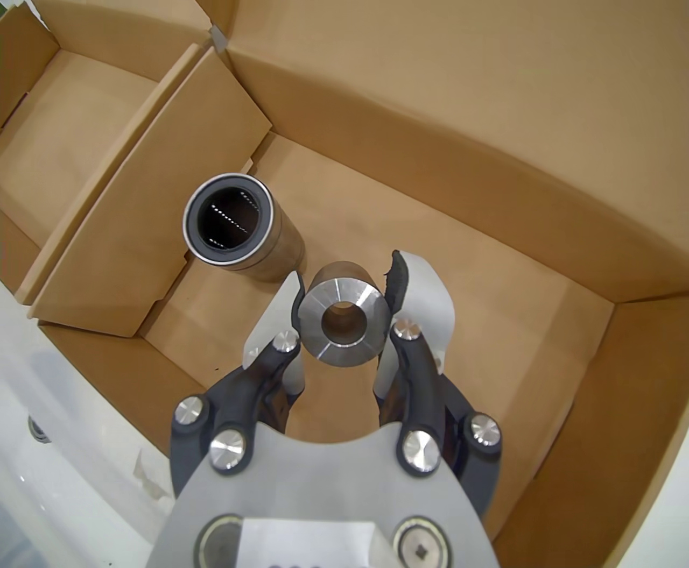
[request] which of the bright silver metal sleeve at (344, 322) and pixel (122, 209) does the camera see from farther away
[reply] Pixel (122, 209) is deeper.
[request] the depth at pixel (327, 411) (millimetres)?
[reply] Maybe 170 millimetres.
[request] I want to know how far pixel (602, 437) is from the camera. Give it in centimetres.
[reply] Pixel (602, 437) sits about 12 centimetres away.
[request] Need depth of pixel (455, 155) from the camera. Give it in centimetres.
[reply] 13 centimetres.
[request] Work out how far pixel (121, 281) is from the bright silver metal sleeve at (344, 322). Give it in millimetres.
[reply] Around 167 millimetres.
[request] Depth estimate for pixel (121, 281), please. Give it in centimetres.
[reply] Its depth is about 17 centimetres.
